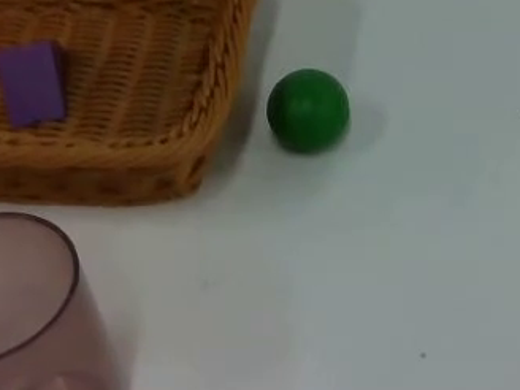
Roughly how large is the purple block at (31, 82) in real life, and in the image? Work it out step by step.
Real size ≈ 4.3 cm
Endpoints: (27, 44), (37, 124)
Apparent size = sqrt((37 - 27)^2 + (124 - 44)^2) = 81 px
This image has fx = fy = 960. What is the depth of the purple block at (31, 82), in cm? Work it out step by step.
Distance from the camera = focal length * real size / apparent size = 960 * 4.3 / 81 = 51.0 cm
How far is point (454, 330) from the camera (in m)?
0.454
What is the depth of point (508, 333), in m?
0.453
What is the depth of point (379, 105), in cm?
55.6
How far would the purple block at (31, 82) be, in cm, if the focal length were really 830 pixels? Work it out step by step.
Distance from the camera = focal length * real size / apparent size = 830 * 4.3 / 81 = 44.1 cm
